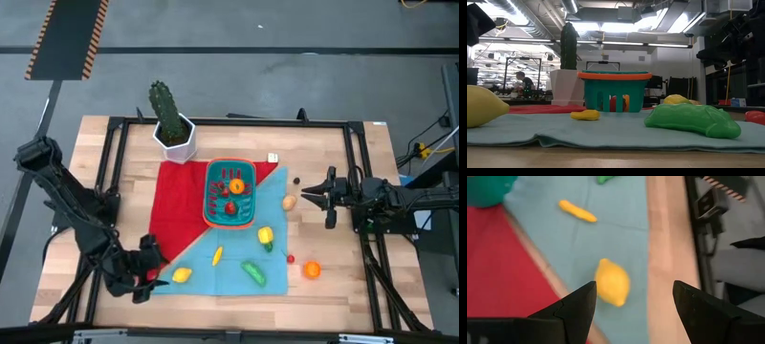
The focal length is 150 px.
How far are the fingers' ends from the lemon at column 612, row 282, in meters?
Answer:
0.066
